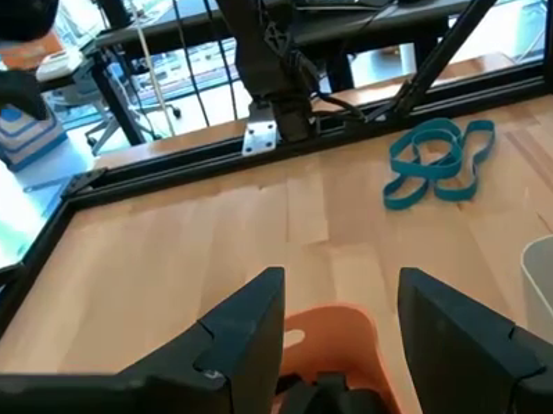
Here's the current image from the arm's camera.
closer to camera (the spot at pixel column 250, row 335 vs the spot at pixel column 7, row 341) = spot at pixel column 250, row 335
